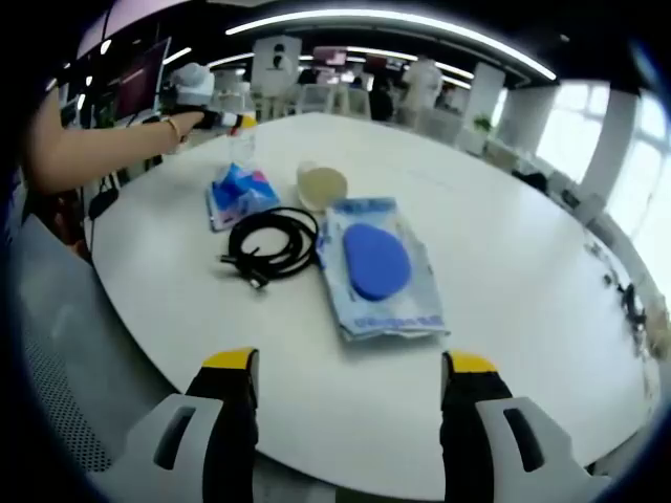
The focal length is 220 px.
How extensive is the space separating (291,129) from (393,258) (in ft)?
2.21

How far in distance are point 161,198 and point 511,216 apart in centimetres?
79.2

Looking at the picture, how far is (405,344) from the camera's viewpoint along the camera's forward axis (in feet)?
0.62

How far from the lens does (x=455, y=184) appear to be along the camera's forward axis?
51.3 cm

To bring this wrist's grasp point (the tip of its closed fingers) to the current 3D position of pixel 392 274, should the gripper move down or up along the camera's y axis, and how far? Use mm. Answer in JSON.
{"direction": "up", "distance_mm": 35}

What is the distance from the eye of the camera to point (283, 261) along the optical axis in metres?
0.23

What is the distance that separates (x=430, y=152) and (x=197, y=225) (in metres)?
0.76

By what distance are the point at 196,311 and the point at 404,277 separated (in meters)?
0.22

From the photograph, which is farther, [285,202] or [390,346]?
[285,202]

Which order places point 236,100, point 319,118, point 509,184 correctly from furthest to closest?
point 319,118 → point 509,184 → point 236,100

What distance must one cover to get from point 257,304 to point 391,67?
11.604 ft

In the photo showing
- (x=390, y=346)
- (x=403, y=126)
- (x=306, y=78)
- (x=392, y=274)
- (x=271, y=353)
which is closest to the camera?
(x=271, y=353)

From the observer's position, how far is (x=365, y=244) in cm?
25.8

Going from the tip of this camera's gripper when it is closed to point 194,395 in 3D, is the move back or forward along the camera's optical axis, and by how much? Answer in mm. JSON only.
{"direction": "back", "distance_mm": 72}

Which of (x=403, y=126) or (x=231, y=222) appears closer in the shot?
(x=231, y=222)

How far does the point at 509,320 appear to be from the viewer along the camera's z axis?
0.727ft

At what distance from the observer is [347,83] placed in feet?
9.71

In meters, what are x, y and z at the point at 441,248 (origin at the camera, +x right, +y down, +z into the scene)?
(0.139, -0.009, 0.302)

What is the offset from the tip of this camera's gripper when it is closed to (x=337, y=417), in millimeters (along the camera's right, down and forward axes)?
(-18, 68, 8)

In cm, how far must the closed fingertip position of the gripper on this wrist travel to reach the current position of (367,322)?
5.2

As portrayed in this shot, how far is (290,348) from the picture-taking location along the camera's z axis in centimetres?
17.3

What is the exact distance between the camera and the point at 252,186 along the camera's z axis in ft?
1.08

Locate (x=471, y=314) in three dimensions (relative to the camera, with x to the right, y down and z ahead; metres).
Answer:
(0.146, 0.070, 0.223)

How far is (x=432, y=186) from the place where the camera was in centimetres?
46.9

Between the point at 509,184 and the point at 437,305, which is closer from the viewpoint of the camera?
the point at 437,305

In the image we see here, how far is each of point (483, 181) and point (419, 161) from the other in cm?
23.6

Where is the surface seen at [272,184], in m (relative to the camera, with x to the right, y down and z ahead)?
(-0.131, -0.124, 0.365)
